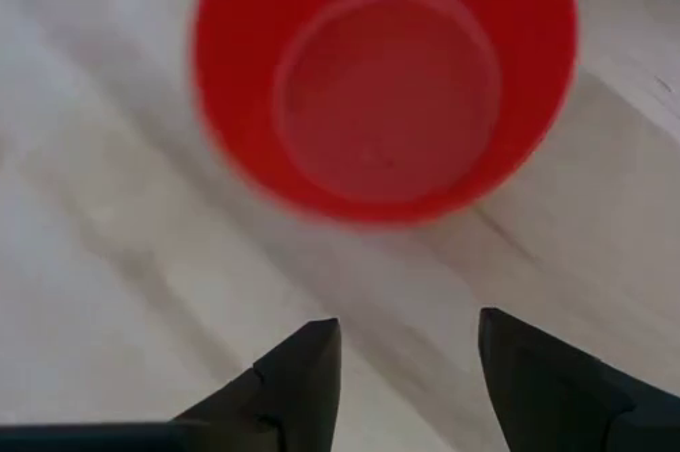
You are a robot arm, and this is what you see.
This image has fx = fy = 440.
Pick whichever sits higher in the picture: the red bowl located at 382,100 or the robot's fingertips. The red bowl located at 382,100
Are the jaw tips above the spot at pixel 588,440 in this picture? Yes
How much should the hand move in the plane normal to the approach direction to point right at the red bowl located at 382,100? Left 3 mm, up 51 mm
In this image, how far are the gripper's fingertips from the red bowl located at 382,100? Around 106 mm
